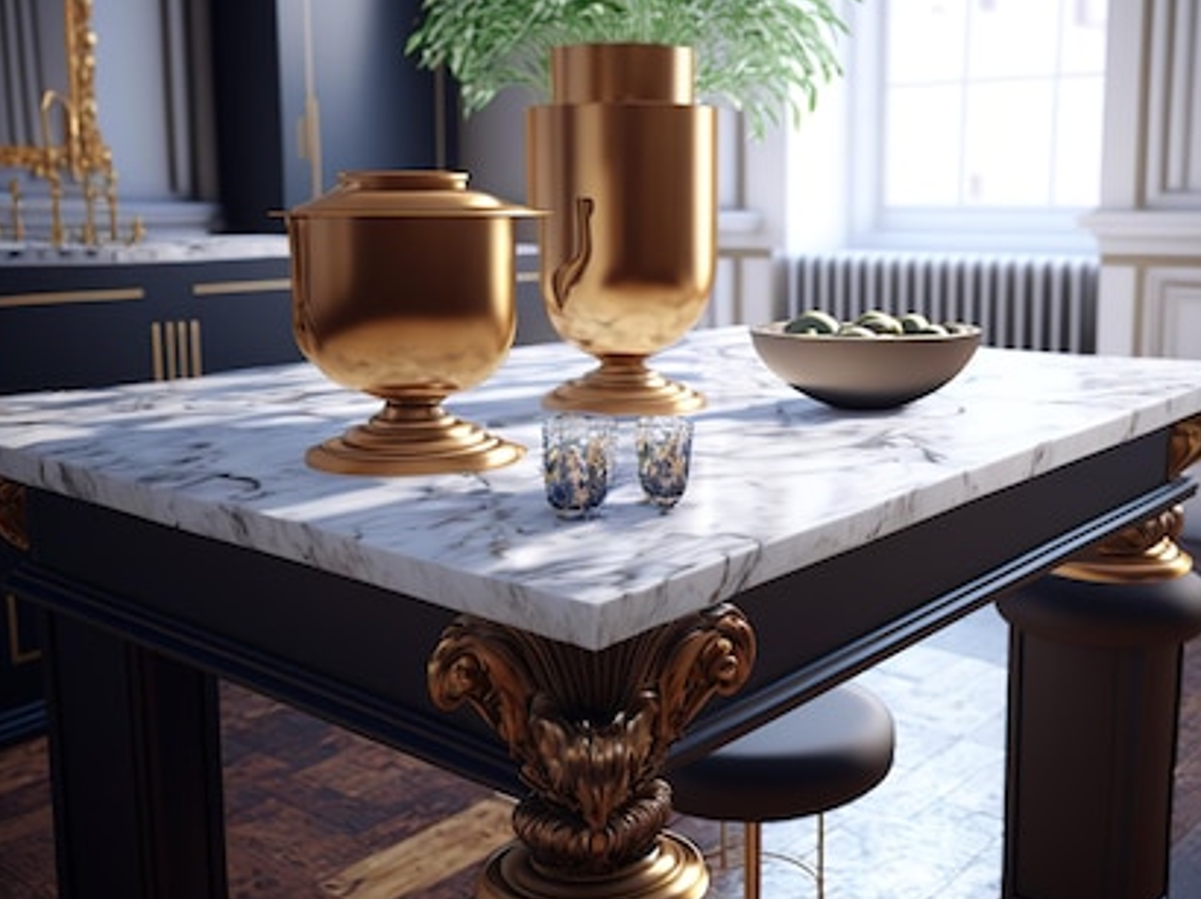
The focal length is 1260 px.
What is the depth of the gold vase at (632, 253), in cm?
124.3
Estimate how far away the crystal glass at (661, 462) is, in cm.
92.1
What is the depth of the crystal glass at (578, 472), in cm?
89.4
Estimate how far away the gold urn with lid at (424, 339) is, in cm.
100.7
